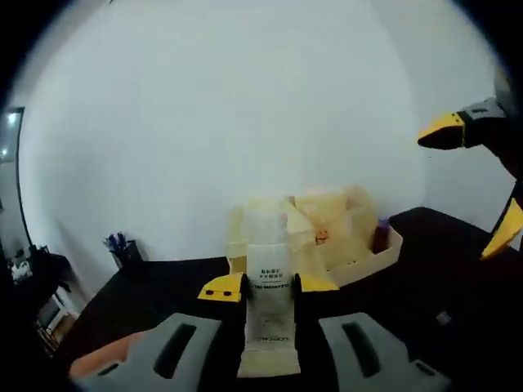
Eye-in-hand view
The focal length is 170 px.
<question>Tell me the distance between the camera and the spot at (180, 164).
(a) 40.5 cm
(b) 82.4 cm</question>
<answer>a</answer>
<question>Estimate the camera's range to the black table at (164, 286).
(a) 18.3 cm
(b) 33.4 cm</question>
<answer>b</answer>
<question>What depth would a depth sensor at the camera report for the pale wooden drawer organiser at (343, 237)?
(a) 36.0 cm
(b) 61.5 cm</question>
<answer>a</answer>
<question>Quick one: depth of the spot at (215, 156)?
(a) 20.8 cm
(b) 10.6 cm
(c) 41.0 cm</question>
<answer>c</answer>
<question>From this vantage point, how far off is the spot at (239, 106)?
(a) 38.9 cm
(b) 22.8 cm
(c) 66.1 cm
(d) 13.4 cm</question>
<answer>a</answer>
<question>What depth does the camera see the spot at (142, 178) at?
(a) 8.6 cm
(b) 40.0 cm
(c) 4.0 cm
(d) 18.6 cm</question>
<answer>b</answer>
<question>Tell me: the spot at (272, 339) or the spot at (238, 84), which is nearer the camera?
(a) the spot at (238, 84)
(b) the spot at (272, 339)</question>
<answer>b</answer>
